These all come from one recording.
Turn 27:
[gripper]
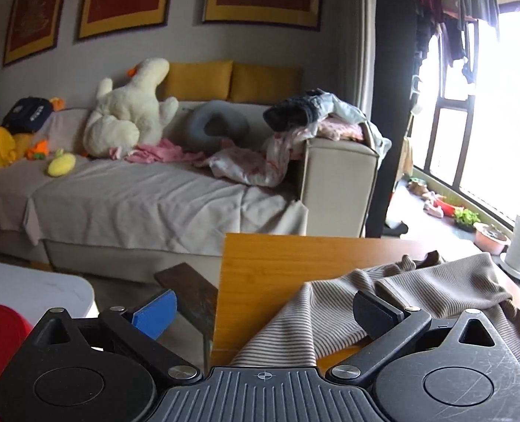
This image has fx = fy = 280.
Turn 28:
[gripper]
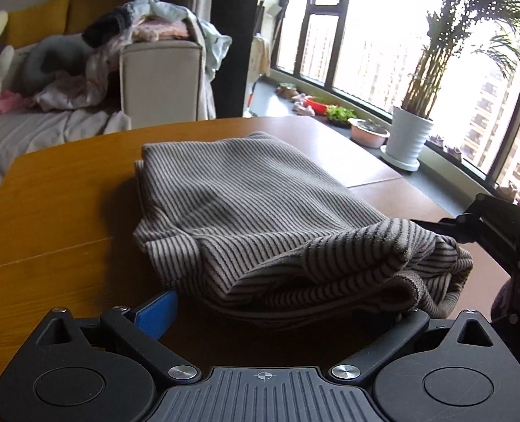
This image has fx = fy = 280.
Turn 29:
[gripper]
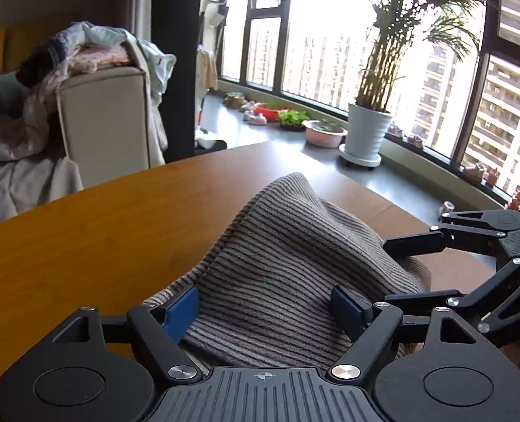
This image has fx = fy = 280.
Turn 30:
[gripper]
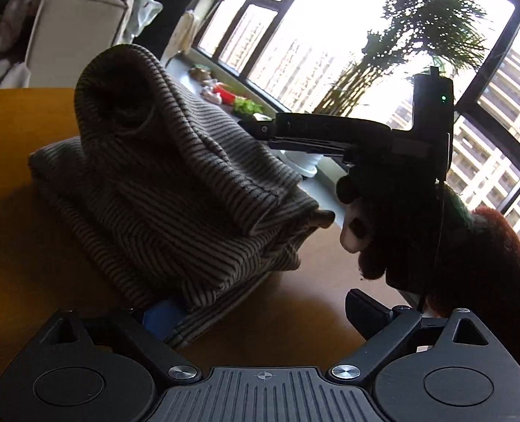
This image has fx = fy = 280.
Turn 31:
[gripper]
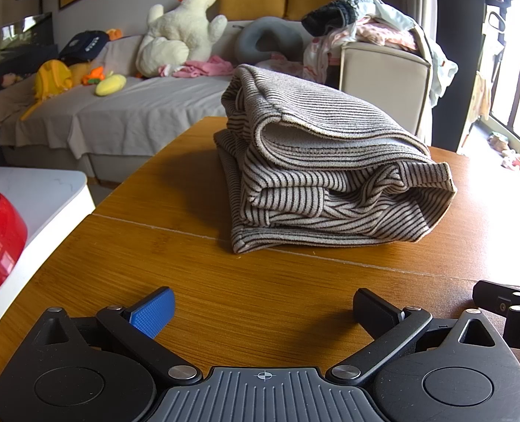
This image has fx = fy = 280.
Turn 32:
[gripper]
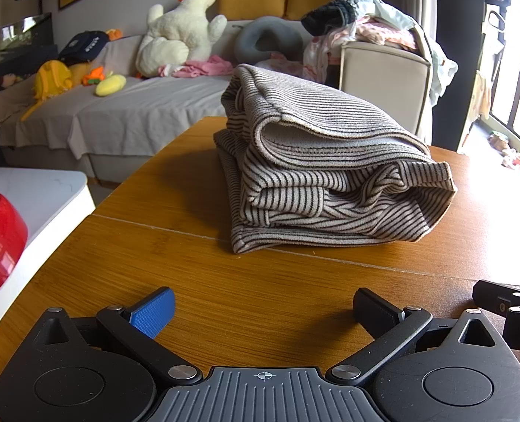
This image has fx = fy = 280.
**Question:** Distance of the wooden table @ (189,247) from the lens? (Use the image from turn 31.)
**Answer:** Somewhere near 19.0 centimeters.

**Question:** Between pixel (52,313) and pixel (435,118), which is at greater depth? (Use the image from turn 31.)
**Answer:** That would be pixel (435,118).

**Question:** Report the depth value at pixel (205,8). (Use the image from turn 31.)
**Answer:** Approximately 113.5 centimeters.

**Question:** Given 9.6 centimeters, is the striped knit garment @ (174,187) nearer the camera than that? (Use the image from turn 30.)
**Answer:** no

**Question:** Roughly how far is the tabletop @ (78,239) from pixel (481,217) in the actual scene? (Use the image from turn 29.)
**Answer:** They're about 40.6 centimeters apart.

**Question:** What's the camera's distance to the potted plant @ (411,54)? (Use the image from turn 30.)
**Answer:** The depth is 144.7 centimeters.

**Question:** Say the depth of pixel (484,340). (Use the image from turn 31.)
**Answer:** The camera is 6.2 centimeters from pixel (484,340).

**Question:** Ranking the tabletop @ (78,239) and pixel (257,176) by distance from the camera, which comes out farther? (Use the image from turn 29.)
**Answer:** pixel (257,176)

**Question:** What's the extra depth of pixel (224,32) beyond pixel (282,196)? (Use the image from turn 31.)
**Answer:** 94.7 centimeters farther.

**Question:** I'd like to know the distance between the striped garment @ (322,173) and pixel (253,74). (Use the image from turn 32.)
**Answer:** The distance is about 10.6 centimeters.

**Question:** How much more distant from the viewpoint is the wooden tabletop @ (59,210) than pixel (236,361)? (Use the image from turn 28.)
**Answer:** Close to 8.8 centimeters.

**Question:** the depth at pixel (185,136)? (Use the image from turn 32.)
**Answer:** 35.9 centimeters from the camera.

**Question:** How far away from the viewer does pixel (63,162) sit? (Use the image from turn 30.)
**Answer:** Roughly 15.1 centimeters from the viewpoint.

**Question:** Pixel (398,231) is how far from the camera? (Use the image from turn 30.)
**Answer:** I'd say 18.6 centimeters.

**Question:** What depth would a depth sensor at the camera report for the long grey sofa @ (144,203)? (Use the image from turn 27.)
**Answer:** Approximately 86.9 centimeters.

